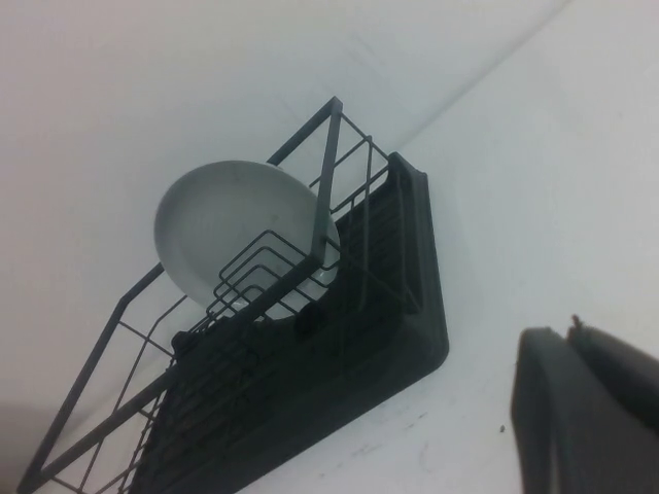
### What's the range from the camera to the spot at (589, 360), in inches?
Looks like 3.9 inches.

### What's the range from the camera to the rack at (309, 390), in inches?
Looks like 19.1 inches.

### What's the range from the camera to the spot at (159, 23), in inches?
Looks like 28.8 inches.

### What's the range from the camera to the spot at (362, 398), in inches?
Looks like 18.6 inches.

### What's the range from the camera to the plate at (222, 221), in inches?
Looks like 24.4 inches.

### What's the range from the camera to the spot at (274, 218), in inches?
Looks like 24.1 inches.

